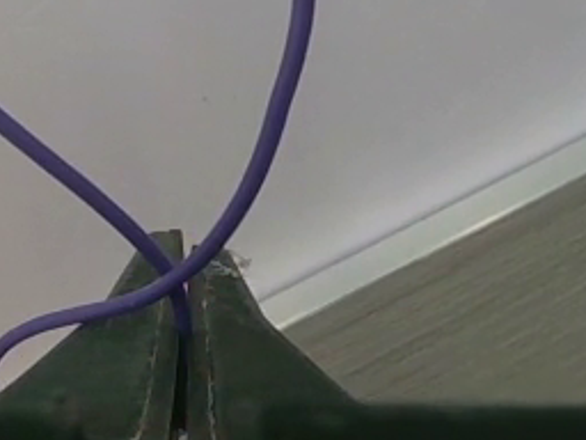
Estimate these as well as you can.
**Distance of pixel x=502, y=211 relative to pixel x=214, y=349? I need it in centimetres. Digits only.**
38.9

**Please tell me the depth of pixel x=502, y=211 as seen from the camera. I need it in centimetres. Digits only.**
46.5

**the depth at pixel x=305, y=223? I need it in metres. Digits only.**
0.467

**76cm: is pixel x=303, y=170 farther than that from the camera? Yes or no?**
No

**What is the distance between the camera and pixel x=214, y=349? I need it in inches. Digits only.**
3.7

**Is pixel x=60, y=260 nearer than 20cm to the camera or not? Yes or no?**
No

